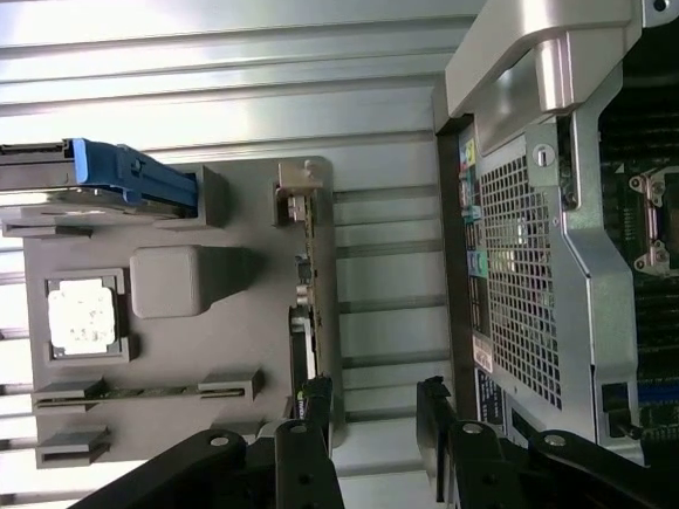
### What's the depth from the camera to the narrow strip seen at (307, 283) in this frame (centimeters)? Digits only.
25

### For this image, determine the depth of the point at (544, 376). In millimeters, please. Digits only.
203

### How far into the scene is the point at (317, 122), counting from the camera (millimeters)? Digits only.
329

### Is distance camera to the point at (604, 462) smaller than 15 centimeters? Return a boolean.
true

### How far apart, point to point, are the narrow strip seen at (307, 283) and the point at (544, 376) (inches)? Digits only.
5

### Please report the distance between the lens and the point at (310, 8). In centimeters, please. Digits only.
33

